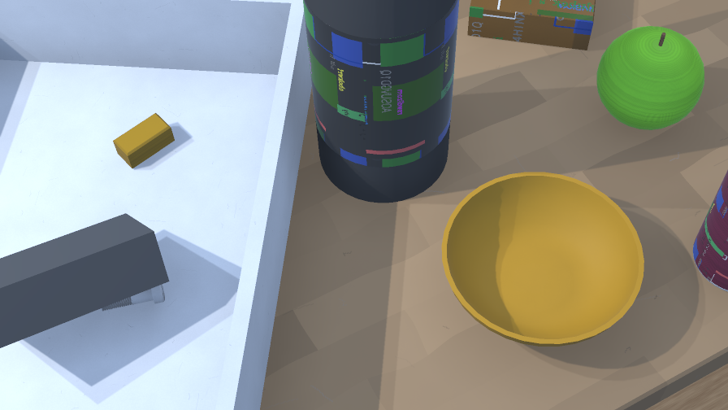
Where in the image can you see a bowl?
[542, 259]

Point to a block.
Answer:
(144,140)

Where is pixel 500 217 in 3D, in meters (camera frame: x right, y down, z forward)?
(0.086, 0.008, 0.633)

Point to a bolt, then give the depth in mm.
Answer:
[141,298], 609 mm

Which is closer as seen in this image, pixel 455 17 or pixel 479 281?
pixel 455 17

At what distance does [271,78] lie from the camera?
0.72 metres

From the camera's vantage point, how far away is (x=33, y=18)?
0.69 meters

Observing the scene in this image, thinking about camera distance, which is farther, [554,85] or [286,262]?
[554,85]

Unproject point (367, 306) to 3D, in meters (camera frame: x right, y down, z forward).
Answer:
(0.002, 0.062, 0.615)

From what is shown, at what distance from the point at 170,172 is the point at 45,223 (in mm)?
87

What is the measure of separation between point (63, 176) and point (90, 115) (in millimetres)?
53

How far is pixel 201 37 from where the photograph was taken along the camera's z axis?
69.3 cm

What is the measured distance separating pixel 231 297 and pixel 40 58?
251 millimetres

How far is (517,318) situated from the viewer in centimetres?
60.3

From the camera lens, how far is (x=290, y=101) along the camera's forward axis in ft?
2.04

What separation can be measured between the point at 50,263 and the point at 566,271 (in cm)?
30.8

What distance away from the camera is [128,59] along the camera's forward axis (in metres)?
0.72

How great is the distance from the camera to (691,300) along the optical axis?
0.61m

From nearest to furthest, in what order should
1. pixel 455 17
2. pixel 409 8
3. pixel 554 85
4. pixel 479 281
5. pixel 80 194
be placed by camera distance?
pixel 409 8
pixel 455 17
pixel 479 281
pixel 80 194
pixel 554 85

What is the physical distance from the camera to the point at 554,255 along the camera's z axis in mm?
627
